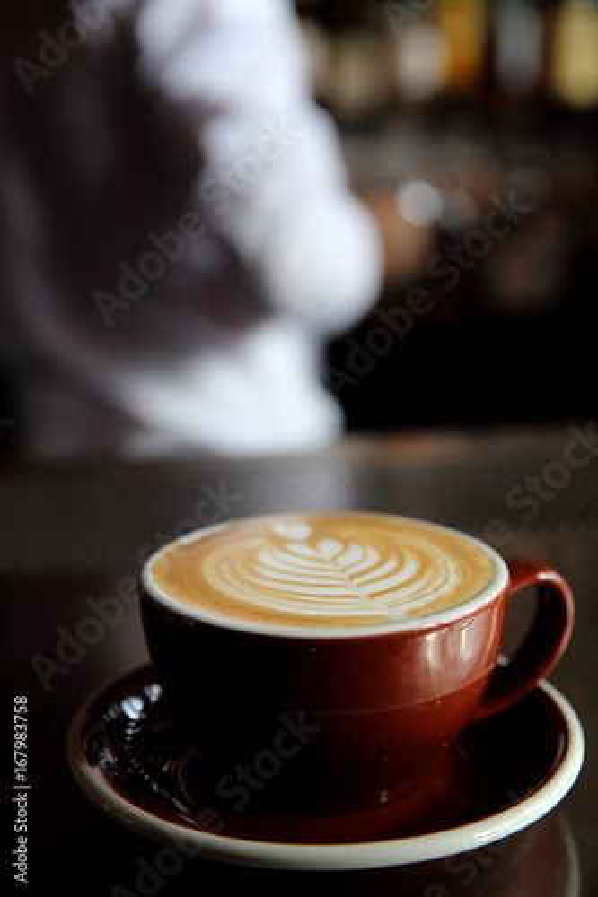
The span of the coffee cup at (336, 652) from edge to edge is 0.121m.
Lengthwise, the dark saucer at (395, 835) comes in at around 0.146m.
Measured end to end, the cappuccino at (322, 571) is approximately 0.107m.
